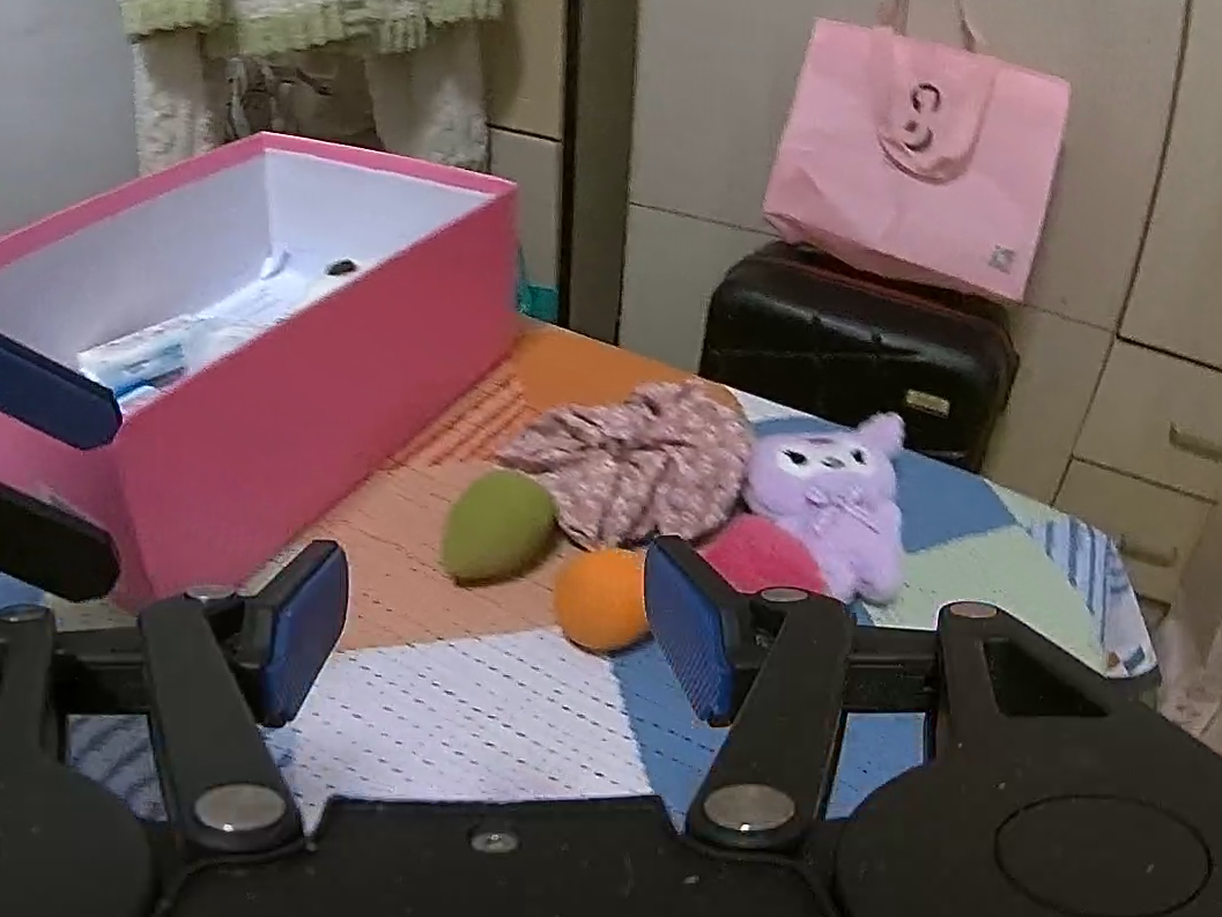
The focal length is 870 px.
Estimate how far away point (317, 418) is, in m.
0.378
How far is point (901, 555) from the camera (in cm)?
34.5
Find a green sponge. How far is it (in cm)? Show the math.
Location: (496, 525)
Edge pixels: (450, 578), (543, 486)
Span in pixels = sqrt((543 - 450)**2 + (578 - 486)**2) = 131 px
Actual span ~ 5.6 cm
Depth = focal length * actual span / span in pixels = 870 * 5.6 / 131 = 37.2 cm
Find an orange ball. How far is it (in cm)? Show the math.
Location: (600, 598)
Edge pixels: (596, 551), (604, 656)
Span in pixels = sqrt((604 - 596)**2 + (656 - 551)**2) = 105 px
Actual span ~ 4.2 cm
Depth = focal length * actual span / span in pixels = 870 * 4.2 / 105 = 34.8 cm
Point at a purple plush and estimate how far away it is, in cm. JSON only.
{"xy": [831, 501], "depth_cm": 36.2}
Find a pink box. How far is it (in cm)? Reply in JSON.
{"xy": [300, 419], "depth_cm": 36.7}
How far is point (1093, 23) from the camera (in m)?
0.757
